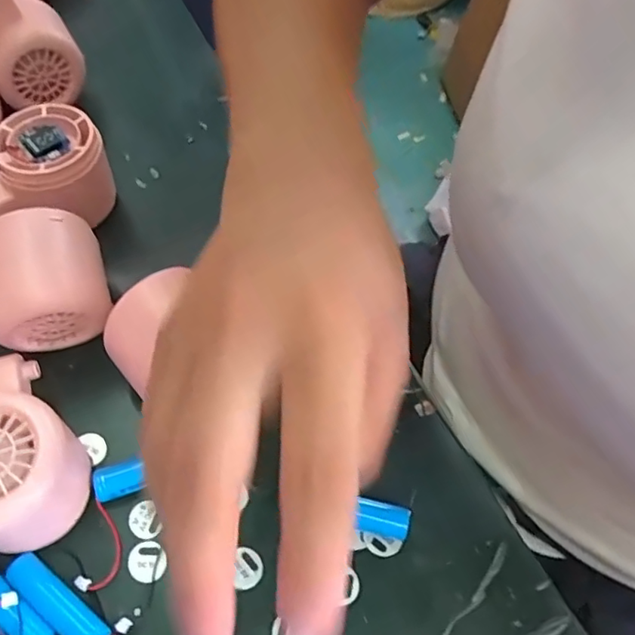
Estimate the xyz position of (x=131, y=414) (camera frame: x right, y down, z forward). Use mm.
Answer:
(-95, 49, 271)

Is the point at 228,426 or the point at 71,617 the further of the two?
the point at 71,617

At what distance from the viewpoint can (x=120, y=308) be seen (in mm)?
237

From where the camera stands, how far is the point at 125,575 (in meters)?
0.224

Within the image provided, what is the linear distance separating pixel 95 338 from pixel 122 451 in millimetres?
61

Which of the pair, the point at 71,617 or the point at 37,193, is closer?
the point at 71,617

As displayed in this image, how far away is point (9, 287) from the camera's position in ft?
0.800

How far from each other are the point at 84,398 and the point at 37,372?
0.110 ft

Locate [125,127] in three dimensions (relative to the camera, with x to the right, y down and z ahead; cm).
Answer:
(-12.7, -12.5, 35.7)

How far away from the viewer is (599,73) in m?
0.168

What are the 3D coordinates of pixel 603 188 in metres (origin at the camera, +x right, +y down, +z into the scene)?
(0.077, -0.035, 0.170)

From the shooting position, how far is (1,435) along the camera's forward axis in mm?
201

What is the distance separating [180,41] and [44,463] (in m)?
0.334

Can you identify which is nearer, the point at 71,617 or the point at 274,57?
the point at 71,617

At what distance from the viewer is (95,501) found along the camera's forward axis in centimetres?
23.6

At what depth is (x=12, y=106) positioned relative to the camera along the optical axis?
13.82 inches

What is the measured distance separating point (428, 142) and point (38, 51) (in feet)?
0.817

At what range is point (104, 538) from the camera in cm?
23.1

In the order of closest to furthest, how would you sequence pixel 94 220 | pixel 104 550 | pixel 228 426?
1. pixel 228 426
2. pixel 104 550
3. pixel 94 220

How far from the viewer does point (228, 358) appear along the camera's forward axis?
13.0 centimetres

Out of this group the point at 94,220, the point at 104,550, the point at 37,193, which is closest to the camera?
the point at 104,550

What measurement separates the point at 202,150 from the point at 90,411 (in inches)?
7.44

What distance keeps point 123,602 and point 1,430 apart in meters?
0.088
